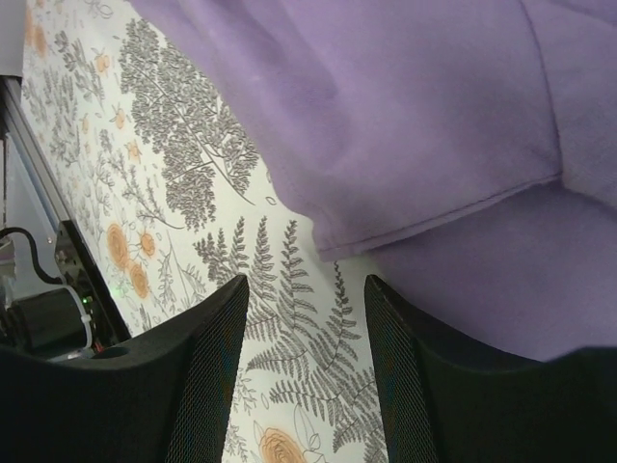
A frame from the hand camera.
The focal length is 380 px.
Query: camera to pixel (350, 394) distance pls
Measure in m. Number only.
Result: 0.171
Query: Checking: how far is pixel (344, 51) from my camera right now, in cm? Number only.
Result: 12.6
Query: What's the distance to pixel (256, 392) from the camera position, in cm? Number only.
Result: 21.9
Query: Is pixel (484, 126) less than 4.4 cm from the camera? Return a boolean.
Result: False
